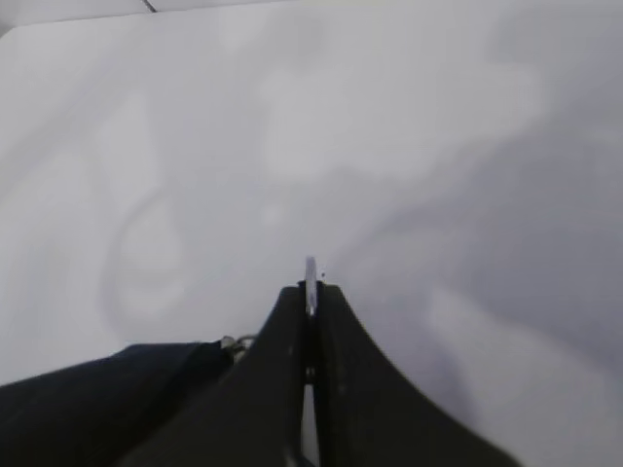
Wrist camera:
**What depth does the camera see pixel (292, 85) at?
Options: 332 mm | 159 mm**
332 mm

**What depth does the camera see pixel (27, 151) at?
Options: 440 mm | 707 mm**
440 mm

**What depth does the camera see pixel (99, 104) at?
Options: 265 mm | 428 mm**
428 mm

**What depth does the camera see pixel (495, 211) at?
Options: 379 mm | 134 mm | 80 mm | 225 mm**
225 mm

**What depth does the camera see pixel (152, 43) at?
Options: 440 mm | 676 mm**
440 mm

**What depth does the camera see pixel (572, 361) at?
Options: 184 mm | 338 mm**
184 mm

